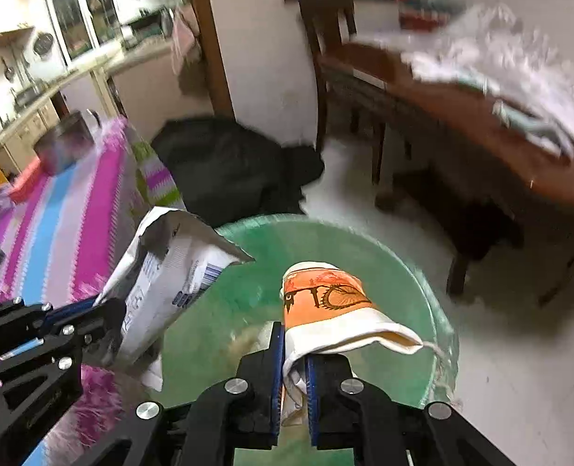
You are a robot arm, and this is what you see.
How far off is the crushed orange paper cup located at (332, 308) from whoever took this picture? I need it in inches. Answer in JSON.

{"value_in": 4.5}

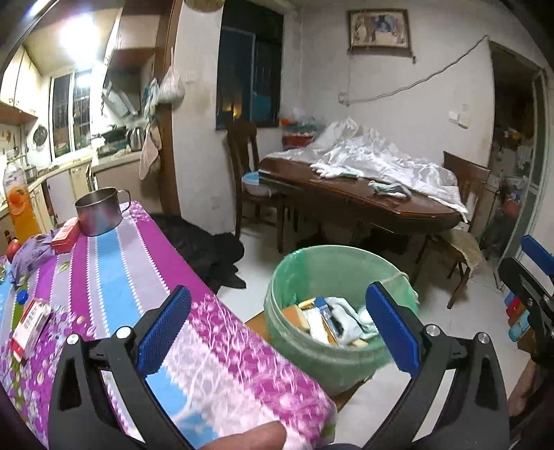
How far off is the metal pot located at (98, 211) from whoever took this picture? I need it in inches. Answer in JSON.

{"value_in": 15.2}

